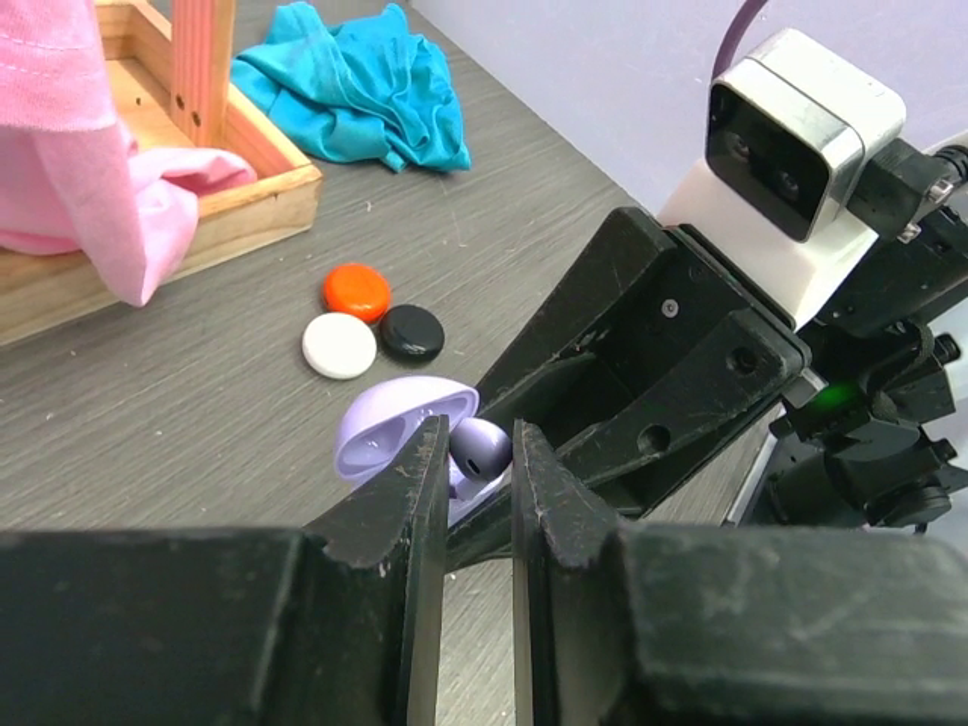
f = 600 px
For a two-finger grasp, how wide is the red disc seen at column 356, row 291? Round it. Approximately 5 centimetres.
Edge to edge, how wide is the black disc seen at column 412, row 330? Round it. Approximately 5 centimetres.
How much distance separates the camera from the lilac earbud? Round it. Approximately 14 centimetres.
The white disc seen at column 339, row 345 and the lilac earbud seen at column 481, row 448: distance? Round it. Approximately 28 centimetres.
